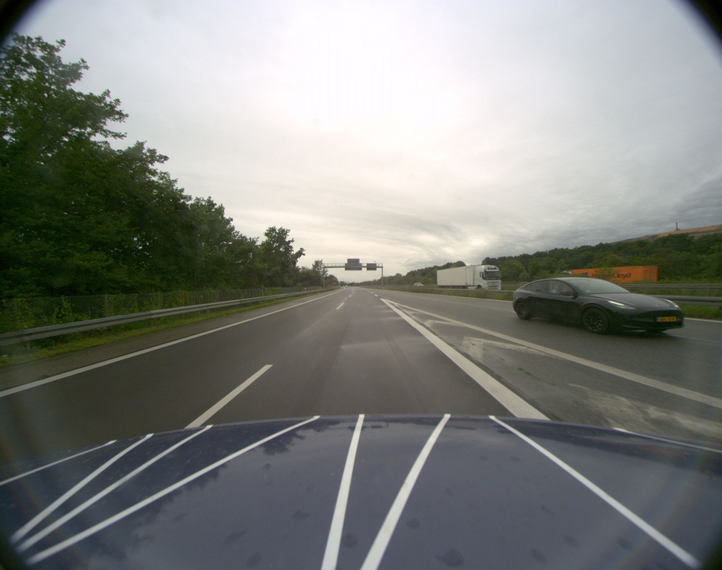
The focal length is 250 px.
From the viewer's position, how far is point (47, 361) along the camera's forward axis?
6.47 meters

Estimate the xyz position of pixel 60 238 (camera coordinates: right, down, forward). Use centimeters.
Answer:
(-1185, -192, 994)

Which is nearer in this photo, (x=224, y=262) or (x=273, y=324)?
(x=273, y=324)

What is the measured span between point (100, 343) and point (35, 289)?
422cm

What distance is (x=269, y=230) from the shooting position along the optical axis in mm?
42533

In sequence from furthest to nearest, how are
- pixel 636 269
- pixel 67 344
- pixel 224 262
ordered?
pixel 636 269 > pixel 224 262 > pixel 67 344

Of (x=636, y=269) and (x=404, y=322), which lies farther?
(x=636, y=269)

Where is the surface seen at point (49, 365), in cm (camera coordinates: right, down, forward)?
(-779, 194, 632)

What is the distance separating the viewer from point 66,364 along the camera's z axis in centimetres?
628

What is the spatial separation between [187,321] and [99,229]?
563 cm

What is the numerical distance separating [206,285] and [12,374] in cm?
1663

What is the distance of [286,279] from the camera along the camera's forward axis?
42811 mm

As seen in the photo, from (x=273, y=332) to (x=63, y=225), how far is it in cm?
937

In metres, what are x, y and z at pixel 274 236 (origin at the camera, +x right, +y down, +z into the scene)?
(-14.69, -8.56, 42.57)

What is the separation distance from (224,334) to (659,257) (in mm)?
106108

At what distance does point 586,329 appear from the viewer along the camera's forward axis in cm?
799

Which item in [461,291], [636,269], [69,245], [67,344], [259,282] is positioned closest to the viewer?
[67,344]

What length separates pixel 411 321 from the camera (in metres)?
10.7

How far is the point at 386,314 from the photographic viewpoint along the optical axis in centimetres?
1333

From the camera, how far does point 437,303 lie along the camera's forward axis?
18350 mm

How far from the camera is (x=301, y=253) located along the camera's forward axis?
144ft

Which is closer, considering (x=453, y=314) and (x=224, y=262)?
(x=453, y=314)

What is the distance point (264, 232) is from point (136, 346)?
3729 cm
